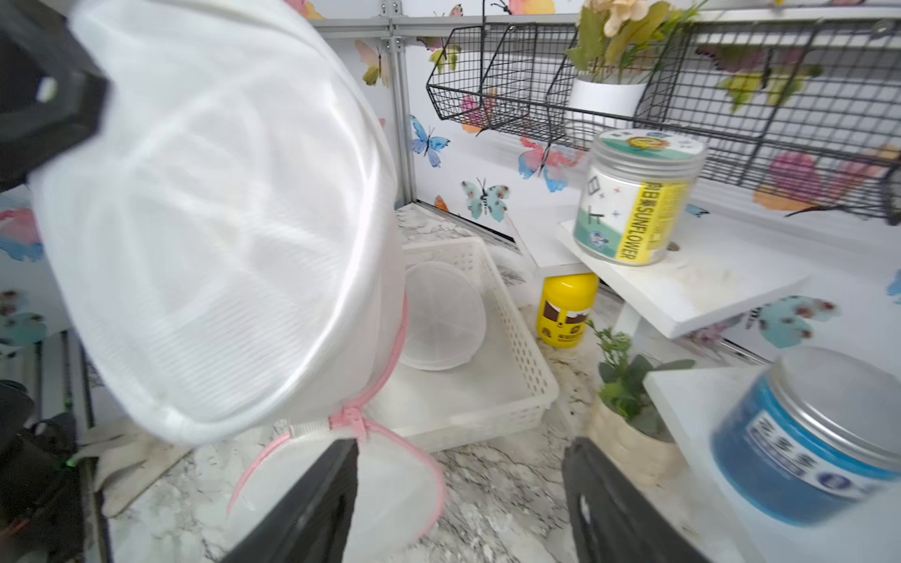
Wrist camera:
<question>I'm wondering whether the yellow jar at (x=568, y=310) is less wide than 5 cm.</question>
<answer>no</answer>
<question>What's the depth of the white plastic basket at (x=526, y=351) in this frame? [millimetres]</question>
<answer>approximately 421 mm</answer>
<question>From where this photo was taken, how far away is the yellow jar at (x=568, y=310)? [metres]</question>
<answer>approximately 0.433 m</answer>
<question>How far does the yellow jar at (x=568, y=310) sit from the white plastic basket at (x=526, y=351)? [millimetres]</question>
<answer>approximately 78 mm</answer>
